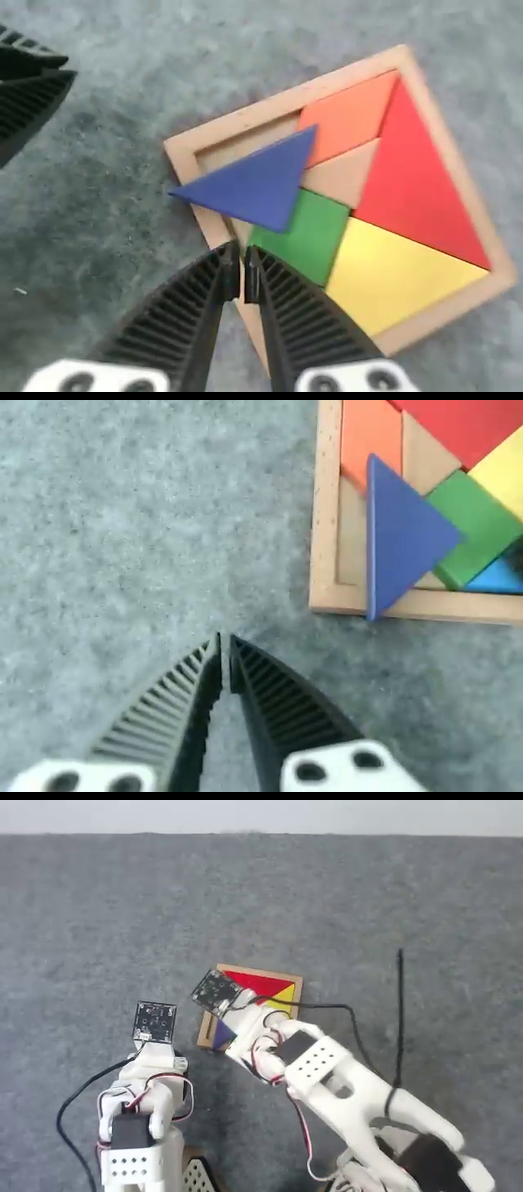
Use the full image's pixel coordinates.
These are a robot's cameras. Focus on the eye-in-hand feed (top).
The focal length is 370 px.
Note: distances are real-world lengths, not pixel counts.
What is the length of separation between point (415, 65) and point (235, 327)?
0.146 m

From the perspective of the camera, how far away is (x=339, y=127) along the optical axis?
0.543 ft

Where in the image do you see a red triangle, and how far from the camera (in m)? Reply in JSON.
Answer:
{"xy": [408, 180], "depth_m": 0.167}

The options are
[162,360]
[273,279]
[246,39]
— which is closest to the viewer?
[162,360]

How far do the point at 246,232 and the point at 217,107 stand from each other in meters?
0.058

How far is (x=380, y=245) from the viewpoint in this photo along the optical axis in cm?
16.4

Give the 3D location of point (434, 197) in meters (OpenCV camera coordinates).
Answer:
(0.080, 0.003, 0.168)

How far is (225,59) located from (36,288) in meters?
0.127

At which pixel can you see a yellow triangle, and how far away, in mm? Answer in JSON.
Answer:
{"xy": [393, 274], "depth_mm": 164}

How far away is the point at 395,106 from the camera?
17.0 centimetres

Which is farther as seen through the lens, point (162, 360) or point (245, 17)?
point (245, 17)

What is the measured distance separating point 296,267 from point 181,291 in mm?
68

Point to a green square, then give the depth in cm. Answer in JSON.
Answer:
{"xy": [307, 233], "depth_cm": 16.0}

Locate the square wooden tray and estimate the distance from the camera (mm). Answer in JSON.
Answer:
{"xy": [285, 100], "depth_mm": 164}

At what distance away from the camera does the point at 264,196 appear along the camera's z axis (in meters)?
0.151

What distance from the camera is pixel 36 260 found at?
0.501 feet

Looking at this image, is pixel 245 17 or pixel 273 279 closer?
pixel 273 279

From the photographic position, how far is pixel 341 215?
0.161m

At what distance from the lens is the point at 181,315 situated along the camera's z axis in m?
0.094

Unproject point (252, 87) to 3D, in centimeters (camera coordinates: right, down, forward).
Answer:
(-0.2, -4.8, 17.2)

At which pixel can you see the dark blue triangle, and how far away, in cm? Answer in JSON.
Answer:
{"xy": [248, 183], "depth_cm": 15.1}

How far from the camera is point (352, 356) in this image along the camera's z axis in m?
0.082
